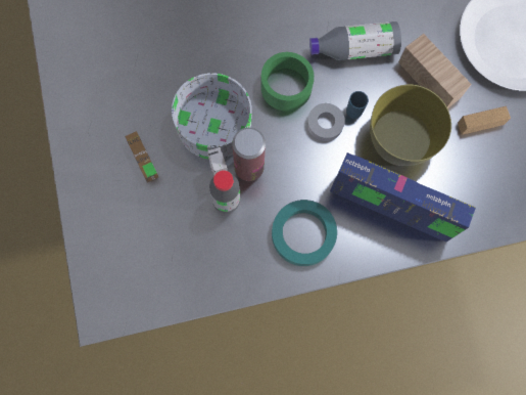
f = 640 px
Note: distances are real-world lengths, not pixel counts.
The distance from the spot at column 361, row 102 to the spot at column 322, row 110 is 7.6 centimetres.
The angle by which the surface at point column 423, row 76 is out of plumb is 1 degree.
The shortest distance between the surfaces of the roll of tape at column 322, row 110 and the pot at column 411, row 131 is 4.7 centimetres.
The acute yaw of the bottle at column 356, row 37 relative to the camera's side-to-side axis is 8 degrees.
